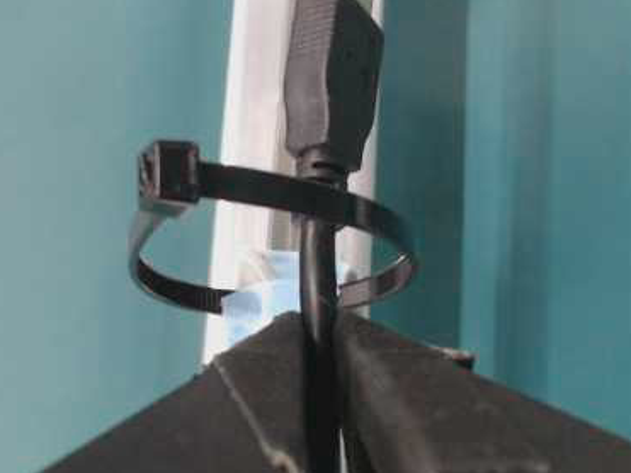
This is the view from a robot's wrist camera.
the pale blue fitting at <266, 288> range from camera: 7.5 inches
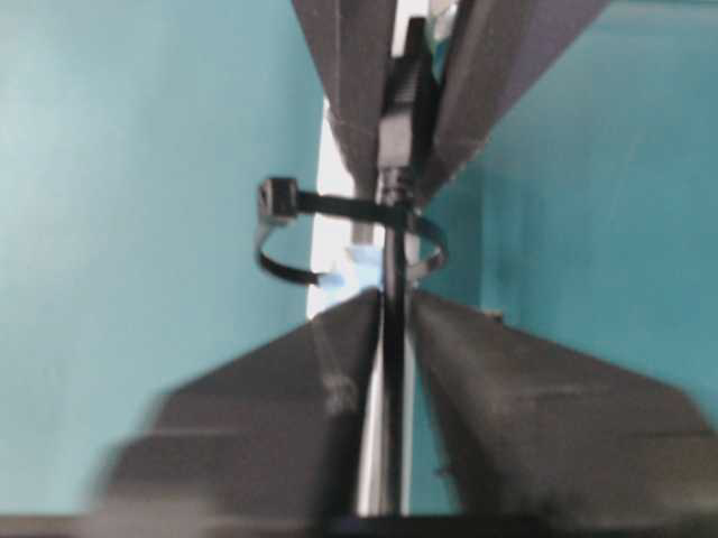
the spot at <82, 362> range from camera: 8.7 inches
